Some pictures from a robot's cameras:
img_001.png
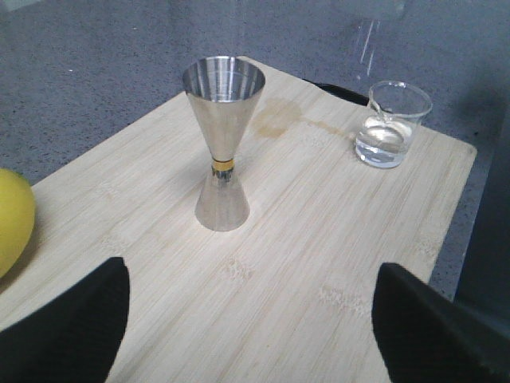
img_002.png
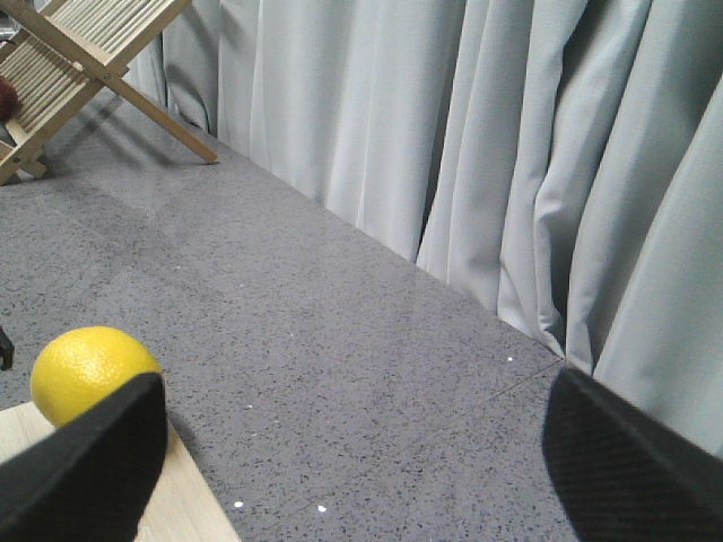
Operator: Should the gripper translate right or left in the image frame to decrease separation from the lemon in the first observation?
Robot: left
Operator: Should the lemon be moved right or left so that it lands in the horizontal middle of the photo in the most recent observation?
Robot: right
